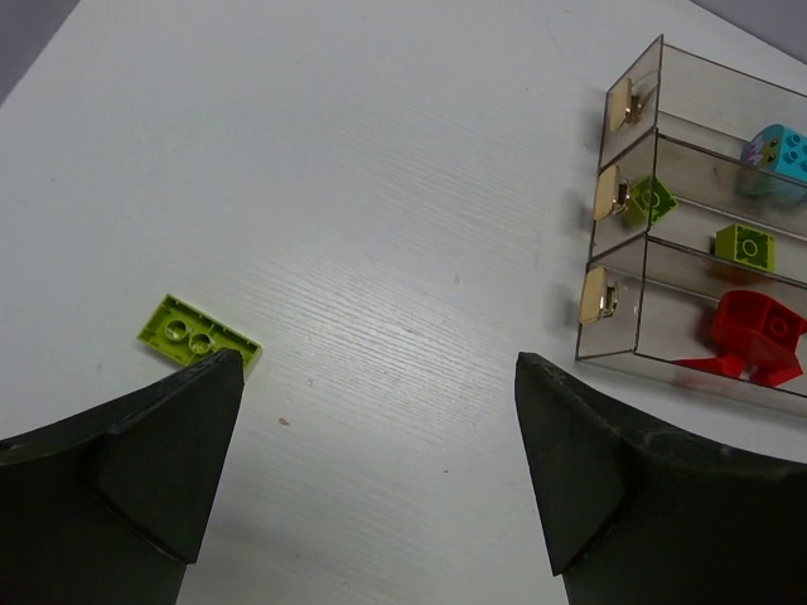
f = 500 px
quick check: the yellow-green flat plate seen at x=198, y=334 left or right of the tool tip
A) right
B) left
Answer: B
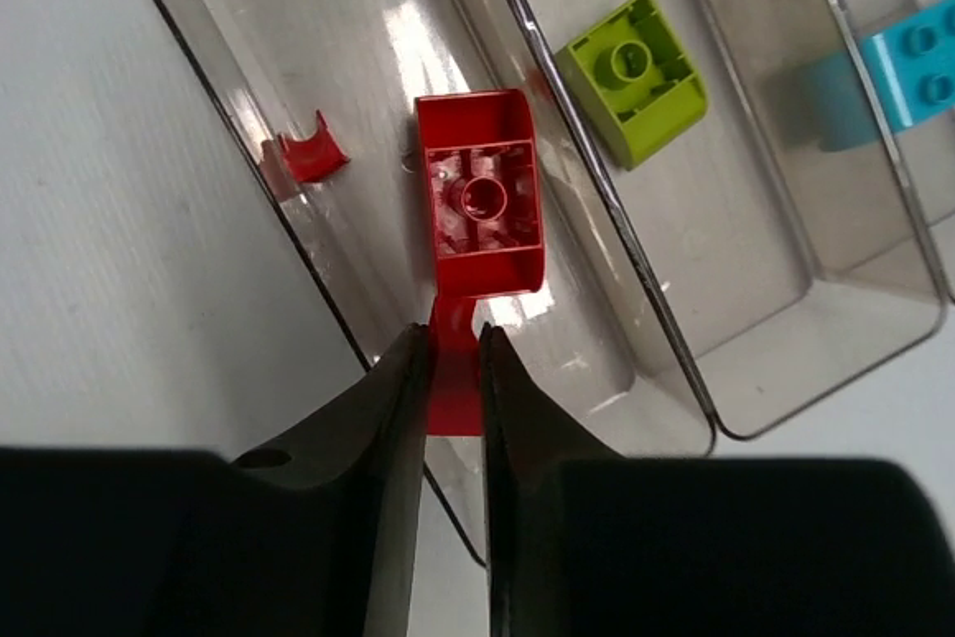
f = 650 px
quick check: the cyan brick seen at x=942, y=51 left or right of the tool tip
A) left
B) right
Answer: B
